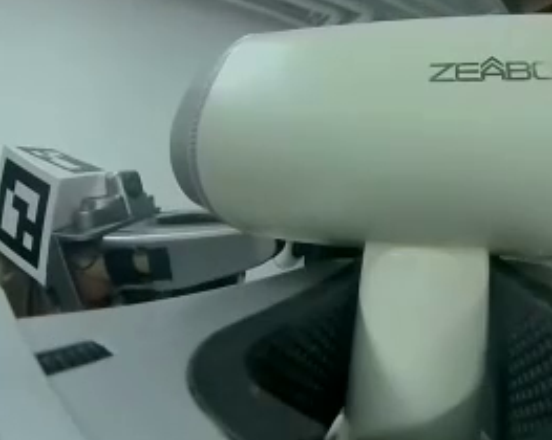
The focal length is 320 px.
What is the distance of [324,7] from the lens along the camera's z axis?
193.6 centimetres

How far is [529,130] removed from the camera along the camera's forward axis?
2.02 inches

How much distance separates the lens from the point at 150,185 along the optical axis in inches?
80.01

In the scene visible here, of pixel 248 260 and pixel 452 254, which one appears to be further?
pixel 248 260

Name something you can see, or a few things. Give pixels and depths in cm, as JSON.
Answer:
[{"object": "white hair dryer", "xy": [383, 130], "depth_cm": 7.0}]

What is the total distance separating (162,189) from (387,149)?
2119 mm

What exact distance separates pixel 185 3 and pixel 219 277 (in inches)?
93.37

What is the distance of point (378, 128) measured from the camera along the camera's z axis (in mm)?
71

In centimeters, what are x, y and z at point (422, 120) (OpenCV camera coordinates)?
(3.2, -2.1, 6.4)

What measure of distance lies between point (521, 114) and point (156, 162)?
215.1 centimetres

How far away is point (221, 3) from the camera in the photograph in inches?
81.78

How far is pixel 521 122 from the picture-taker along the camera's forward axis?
0.170 ft

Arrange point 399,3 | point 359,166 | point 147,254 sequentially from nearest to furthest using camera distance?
point 359,166 < point 147,254 < point 399,3

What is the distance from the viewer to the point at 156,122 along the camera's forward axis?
201.2 centimetres

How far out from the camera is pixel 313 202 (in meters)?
0.089

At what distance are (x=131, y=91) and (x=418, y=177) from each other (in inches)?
86.55

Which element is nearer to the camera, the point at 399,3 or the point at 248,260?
the point at 248,260

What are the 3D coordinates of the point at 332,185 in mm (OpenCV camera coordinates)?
(14, -8, 83)
